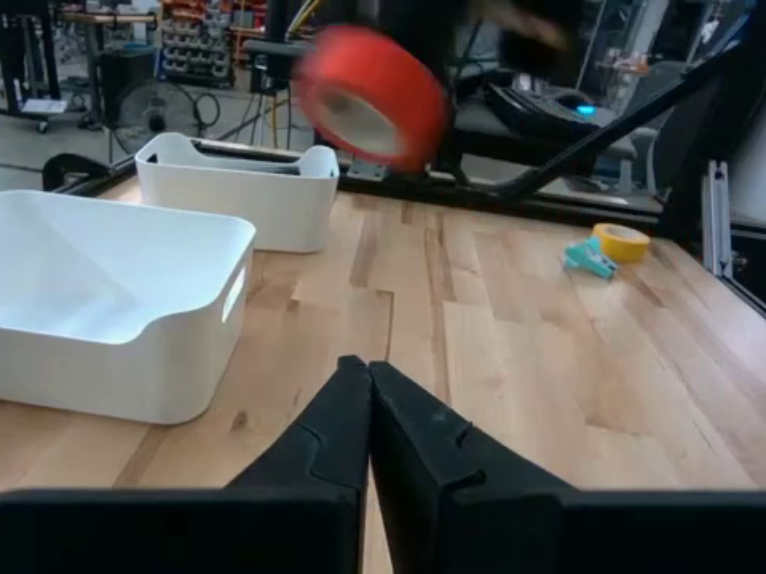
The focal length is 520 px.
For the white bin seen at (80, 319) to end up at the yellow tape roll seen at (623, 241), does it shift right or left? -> right
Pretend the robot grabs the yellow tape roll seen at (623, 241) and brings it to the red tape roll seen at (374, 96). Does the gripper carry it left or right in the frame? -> left
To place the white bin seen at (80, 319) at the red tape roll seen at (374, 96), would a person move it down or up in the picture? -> up
